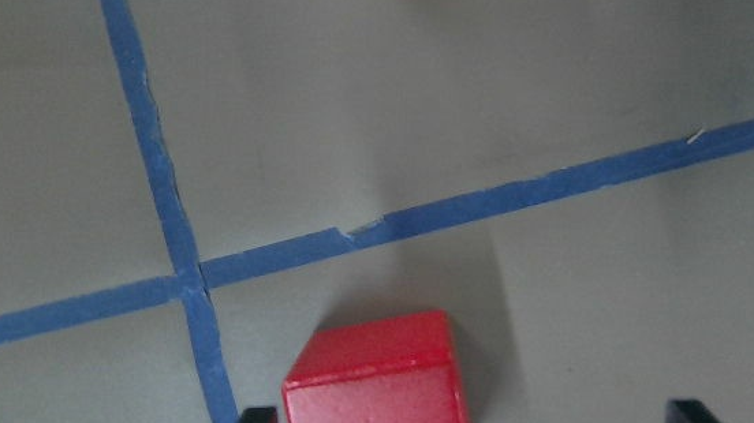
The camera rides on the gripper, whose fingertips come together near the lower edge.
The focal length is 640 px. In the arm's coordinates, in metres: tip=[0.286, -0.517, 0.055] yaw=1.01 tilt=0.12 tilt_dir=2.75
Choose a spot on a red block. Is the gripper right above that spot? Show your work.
Red block: at (376, 415)
Spot straight below the gripper: (465, 400)
Offset right in the picture ≈ -0.024 m
Offset up in the picture ≈ -0.003 m
Picture right, in the arm's axes = (cos(yaw), sin(yaw)) = (cos(1.01), sin(1.01)) = (0.532, 0.847)
Picture up, in the arm's axes = (-sin(yaw), cos(yaw)) = (-0.847, 0.532)
Move = offset right × picture right + offset up × picture up = -0.024 × (0.532, 0.847) + (-0.003) × (-0.847, 0.532) = (-0.010, -0.022) m
Goal = tip + move = (0.286, -0.517) + (-0.010, -0.022) = (0.276, -0.539) m
Length of the move = √((-0.010)² + (-0.022)²) = 0.024 m
Lined up (within 0.02 m)? 0.024 ≥ 0.02, so no
